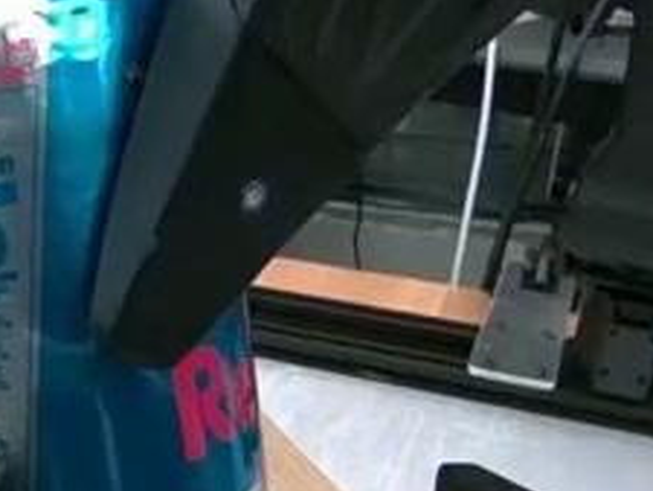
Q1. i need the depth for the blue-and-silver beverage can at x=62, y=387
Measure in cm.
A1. about 10.2 cm

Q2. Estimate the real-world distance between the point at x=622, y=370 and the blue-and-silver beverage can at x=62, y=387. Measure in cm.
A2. about 52.1 cm

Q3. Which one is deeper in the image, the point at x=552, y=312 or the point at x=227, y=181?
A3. the point at x=552, y=312

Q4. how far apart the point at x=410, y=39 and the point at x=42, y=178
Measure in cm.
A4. about 4.2 cm

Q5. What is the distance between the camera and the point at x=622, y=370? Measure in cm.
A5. about 58.2 cm

